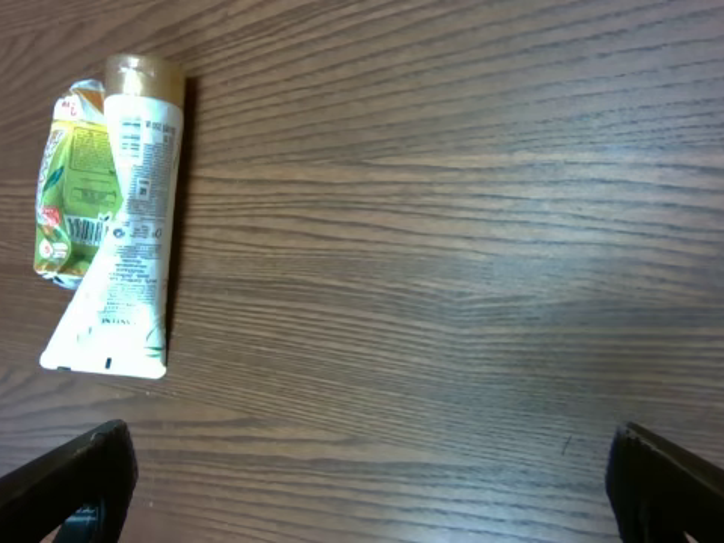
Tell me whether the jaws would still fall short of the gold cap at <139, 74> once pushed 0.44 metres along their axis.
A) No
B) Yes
A
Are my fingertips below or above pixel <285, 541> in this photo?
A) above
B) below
A
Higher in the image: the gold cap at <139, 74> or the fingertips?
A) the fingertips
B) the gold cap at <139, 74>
B
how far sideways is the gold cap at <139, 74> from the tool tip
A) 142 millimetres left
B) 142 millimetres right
A
